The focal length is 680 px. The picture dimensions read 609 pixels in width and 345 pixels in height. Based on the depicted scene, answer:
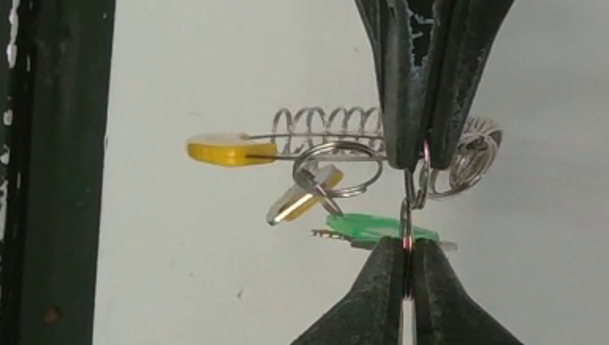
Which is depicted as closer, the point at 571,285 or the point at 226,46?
the point at 226,46

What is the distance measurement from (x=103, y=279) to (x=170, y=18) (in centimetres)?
13.2

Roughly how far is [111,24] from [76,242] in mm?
108

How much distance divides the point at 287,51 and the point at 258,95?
2.8 centimetres

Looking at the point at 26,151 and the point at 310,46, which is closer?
the point at 26,151

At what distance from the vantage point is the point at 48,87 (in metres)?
0.346

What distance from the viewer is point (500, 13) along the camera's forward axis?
0.125m

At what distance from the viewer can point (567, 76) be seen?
399mm

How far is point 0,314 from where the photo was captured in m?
0.339

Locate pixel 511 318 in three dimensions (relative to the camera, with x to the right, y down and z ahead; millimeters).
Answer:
(125, 88, 396)

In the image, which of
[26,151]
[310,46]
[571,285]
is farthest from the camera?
[571,285]

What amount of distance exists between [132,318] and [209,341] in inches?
1.56

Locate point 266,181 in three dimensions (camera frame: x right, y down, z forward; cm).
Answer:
(-1.8, 0.5, 36.3)

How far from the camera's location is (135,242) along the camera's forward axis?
352 mm

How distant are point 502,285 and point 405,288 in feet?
0.988

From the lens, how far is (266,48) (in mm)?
362

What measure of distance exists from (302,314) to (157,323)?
73 mm

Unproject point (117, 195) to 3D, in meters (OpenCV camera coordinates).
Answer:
(-0.089, 0.011, 0.350)

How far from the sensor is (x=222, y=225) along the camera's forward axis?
36.0 cm

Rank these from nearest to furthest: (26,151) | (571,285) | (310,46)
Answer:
(26,151)
(310,46)
(571,285)

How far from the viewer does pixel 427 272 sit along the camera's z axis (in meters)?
0.115

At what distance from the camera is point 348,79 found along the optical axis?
0.370 meters
